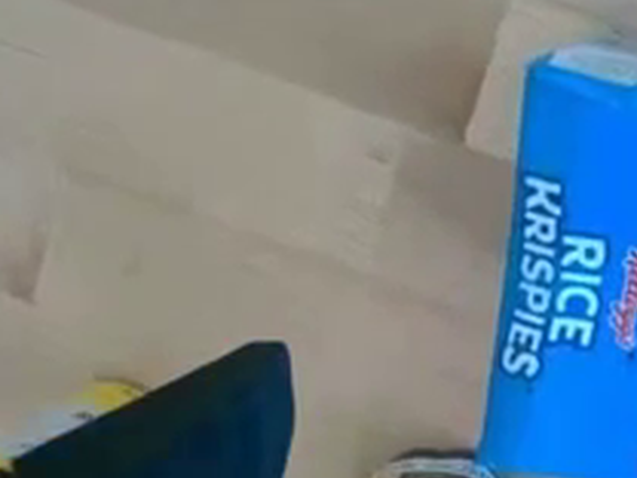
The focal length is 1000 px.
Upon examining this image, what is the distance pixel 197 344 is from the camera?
0.328 meters

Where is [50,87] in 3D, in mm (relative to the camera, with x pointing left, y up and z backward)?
(78, 46, -325)

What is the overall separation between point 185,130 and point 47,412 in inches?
4.08

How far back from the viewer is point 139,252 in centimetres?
32.8

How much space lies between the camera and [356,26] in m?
0.289

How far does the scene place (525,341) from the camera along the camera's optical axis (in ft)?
0.534

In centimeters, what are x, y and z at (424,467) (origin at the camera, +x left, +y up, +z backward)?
(-3.2, -6.7, -29.7)

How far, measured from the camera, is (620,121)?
0.150 m

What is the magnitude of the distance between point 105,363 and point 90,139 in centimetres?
7.1

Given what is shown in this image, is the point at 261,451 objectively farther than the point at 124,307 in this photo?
No

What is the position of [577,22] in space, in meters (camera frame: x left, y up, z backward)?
(-0.071, 0.060, -0.267)

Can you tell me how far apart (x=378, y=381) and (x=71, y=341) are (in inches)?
3.94

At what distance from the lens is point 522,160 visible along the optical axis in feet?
0.526

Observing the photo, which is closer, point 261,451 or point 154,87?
point 261,451

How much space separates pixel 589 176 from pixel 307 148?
0.157m

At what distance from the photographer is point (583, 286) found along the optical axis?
6.15 inches

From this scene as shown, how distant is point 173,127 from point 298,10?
0.053 metres

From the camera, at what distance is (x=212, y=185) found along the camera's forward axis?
0.315 m

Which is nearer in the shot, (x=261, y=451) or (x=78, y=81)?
(x=261, y=451)

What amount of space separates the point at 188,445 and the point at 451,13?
0.699 ft

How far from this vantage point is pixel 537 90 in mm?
157
